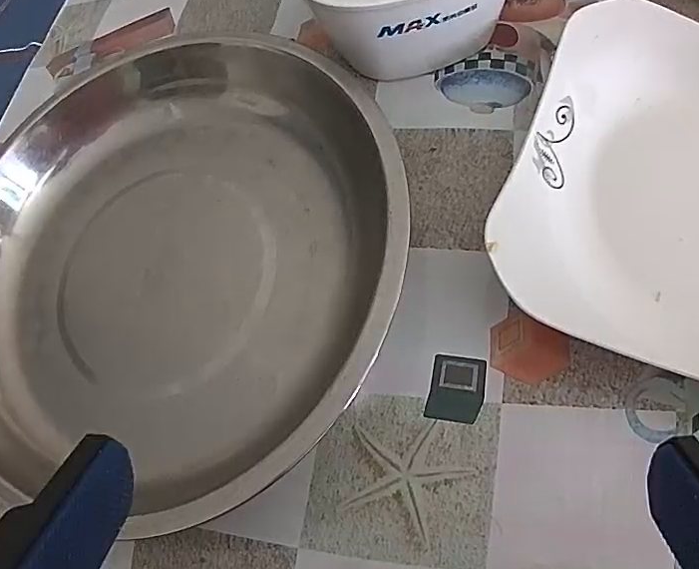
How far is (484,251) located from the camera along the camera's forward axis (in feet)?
0.795

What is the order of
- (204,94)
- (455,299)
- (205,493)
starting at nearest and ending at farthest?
(205,493) → (455,299) → (204,94)

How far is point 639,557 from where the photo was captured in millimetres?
181

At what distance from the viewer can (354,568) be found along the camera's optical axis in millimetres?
201

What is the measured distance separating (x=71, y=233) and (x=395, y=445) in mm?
196

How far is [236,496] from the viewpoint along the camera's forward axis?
192 mm

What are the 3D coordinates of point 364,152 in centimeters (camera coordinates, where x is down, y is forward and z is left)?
(-5.3, 24.3, -0.6)

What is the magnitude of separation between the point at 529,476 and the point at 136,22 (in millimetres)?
347

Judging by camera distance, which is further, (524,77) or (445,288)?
(524,77)

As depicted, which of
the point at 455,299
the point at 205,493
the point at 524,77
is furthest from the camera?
the point at 524,77

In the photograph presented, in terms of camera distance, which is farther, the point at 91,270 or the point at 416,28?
the point at 91,270

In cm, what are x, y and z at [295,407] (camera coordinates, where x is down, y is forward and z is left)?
(4.7, 22.8, 2.1)

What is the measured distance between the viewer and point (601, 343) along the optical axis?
0.622 ft

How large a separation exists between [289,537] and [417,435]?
6.0 centimetres

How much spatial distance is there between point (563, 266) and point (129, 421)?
0.611 ft

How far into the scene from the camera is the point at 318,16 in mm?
249

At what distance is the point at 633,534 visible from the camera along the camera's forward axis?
18.5cm

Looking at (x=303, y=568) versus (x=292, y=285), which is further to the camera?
(x=292, y=285)

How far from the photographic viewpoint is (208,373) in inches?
9.63

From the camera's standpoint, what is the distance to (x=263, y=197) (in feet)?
0.902

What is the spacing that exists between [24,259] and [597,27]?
307mm

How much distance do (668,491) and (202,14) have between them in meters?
0.353

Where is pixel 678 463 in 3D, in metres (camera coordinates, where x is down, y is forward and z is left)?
(0.031, 0.089, -0.055)
